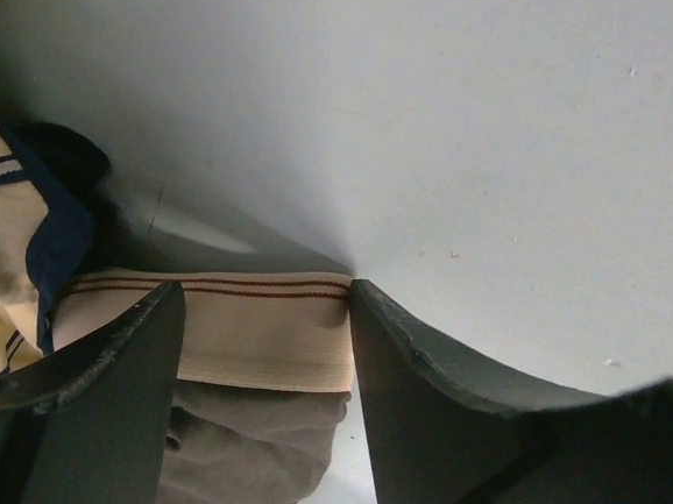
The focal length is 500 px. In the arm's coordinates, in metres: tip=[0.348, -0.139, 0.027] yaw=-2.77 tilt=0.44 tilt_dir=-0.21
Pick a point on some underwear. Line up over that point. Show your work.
Underwear: pixel (262, 332)
Spot straight below the gripper: (267, 286)
Gap right in the picture ~ 0.003 m
Gap up in the picture ~ -0.010 m
Picture right, in the arm's axes = (cos(yaw), sin(yaw)) = (cos(-2.77), sin(-2.77)) = (-0.932, -0.363)
Picture up, in the arm's axes = (-sin(yaw), cos(yaw)) = (0.363, -0.932)
Move = gap right * picture right + gap up * picture up = 0.003 * (-0.932, -0.363) + (-0.010) * (0.363, -0.932) = (-0.006, 0.008) m
Goal = tip + move = (0.348, -0.139) + (-0.006, 0.008) = (0.342, -0.131) m
Length of the move = sqrt((-0.006)**2 + 0.008**2) = 0.010 m
Lined up before the move (within 0.02 m)? 0.010 < 0.02, so yes
